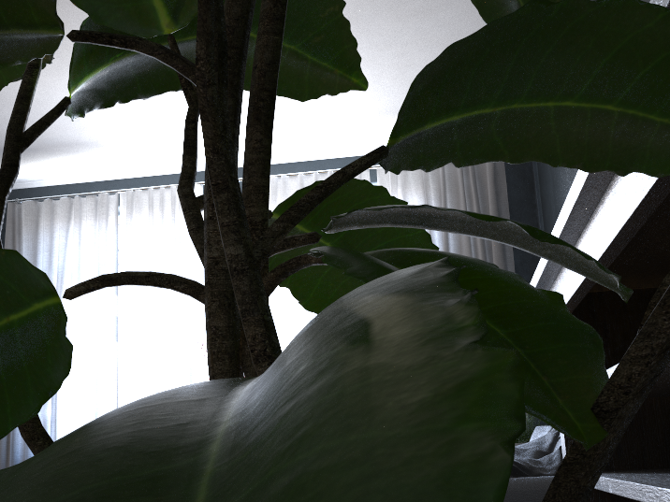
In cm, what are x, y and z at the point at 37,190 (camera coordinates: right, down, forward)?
(-241, -49, 675)

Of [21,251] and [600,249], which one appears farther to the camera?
[21,251]

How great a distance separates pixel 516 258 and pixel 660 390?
4047mm

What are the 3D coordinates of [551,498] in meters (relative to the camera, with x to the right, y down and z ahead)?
(0.08, 0.09, 0.31)

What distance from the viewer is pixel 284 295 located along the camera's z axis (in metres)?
6.07

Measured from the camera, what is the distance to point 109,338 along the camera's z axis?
6.22 meters

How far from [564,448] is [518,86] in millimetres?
2114

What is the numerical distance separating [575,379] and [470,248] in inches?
223

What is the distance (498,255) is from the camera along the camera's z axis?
5.86 metres

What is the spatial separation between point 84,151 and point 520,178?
3259 mm

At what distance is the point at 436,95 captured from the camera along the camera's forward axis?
0.38 m

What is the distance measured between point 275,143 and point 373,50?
1547 mm

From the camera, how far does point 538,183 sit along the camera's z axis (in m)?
5.99

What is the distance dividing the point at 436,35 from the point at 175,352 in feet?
9.61

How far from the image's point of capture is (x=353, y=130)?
6056mm

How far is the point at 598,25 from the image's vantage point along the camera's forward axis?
385 mm

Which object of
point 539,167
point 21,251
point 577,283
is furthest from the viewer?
point 21,251

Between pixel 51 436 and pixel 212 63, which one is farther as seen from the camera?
pixel 51 436

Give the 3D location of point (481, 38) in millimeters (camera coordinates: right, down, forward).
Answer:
(64, -94, 367)

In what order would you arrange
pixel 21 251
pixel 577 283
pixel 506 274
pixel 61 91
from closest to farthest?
pixel 506 274 → pixel 577 283 → pixel 61 91 → pixel 21 251

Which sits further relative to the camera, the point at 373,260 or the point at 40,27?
the point at 40,27

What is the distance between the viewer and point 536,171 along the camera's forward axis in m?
6.05

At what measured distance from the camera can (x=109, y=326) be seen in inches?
246
